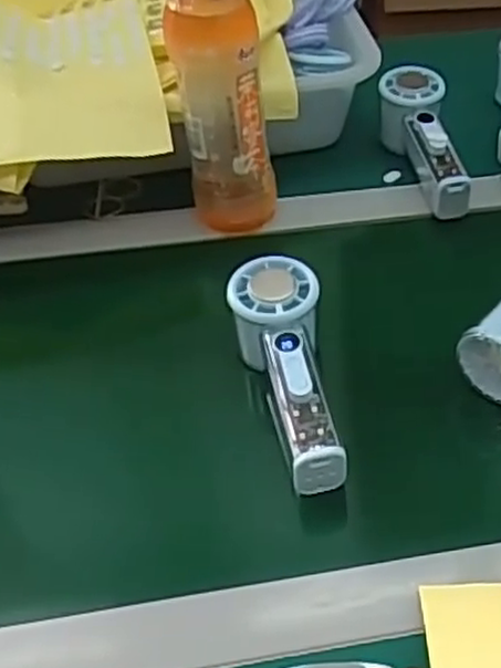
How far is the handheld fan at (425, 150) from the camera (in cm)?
67.3
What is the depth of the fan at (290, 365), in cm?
49.4
